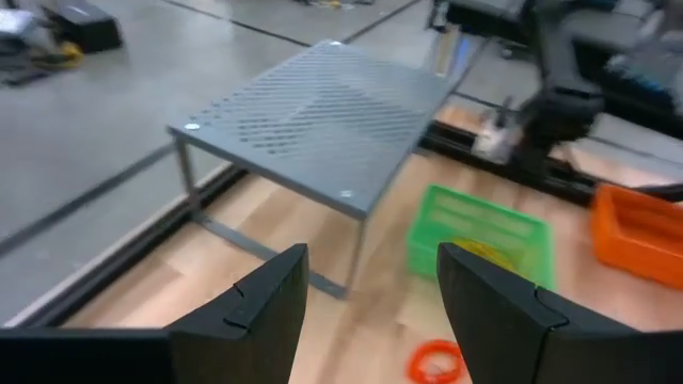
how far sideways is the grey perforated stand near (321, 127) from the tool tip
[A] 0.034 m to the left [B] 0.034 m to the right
[A] 0.034 m to the left
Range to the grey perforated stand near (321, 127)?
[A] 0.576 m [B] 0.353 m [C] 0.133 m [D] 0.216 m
[B] 0.353 m
